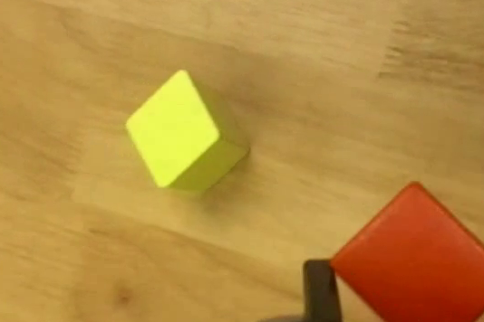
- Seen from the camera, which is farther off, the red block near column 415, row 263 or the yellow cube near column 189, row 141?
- the yellow cube
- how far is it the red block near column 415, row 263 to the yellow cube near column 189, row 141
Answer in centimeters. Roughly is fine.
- about 10 centimeters
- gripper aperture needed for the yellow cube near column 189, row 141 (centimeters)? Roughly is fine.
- about 4 centimeters
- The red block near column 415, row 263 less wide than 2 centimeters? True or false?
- false
